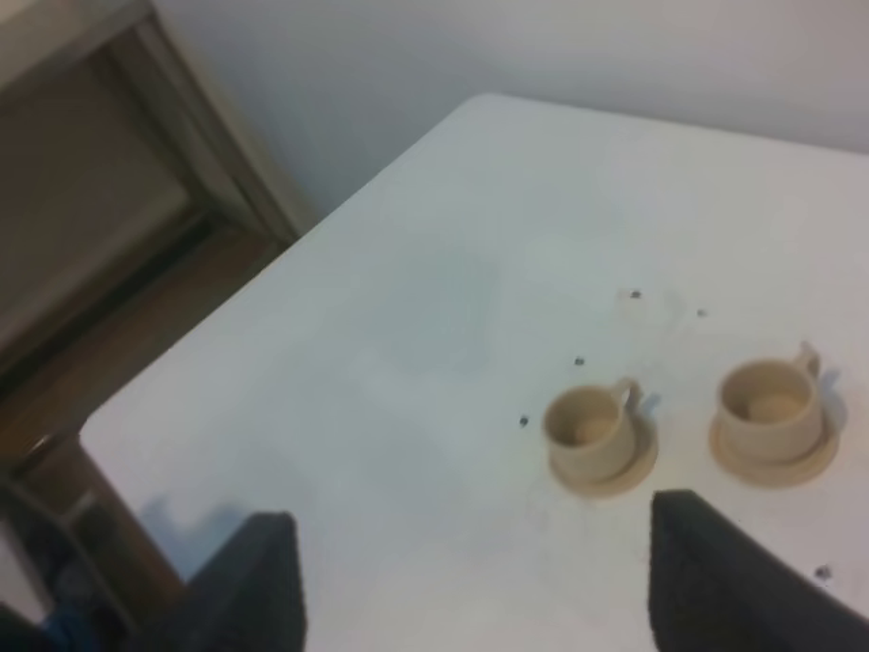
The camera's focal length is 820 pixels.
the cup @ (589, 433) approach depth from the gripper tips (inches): 15.0
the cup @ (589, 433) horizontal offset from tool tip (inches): 4.4 right
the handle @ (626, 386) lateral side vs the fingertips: right
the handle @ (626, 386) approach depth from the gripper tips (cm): 38.8
